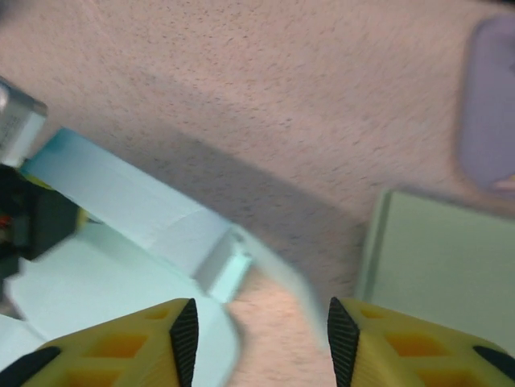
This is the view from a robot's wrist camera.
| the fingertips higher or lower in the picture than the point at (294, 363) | higher |
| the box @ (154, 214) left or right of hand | left |
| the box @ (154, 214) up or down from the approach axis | down |
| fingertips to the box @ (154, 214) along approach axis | 9.4 centimetres |
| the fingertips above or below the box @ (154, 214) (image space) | below |
